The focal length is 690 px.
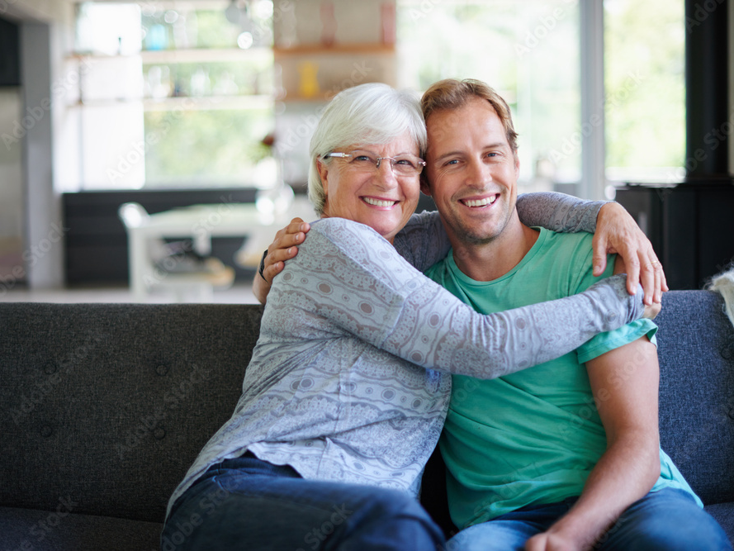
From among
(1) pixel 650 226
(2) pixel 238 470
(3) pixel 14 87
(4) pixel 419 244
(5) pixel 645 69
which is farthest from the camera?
(3) pixel 14 87

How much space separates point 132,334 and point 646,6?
19.1 feet

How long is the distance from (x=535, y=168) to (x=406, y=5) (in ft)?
7.98

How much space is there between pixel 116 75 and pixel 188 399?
6.93 metres

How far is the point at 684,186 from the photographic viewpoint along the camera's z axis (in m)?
2.98

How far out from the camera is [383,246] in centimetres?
122

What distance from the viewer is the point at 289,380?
122 centimetres

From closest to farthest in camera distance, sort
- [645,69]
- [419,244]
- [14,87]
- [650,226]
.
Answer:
[419,244]
[650,226]
[645,69]
[14,87]

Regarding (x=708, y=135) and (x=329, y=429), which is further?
(x=708, y=135)

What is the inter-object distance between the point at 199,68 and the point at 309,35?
131cm

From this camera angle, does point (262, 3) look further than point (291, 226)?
Yes

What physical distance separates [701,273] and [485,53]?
16.5ft

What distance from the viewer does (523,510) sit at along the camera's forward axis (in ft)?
4.10

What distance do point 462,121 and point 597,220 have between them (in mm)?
335

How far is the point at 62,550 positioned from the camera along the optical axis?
4.51 feet

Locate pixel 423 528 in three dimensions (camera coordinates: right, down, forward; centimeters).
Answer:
(8, 37, 99)

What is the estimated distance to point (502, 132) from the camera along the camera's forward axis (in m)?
1.40

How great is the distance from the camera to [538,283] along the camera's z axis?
1.37 m

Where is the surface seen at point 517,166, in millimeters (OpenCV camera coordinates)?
(322, -234, 1468)

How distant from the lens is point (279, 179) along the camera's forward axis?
6990mm

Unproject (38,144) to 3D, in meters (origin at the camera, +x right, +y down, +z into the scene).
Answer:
(-3.45, -1.37, 7.21)

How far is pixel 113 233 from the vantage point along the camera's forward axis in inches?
286

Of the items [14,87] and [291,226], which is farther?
[14,87]
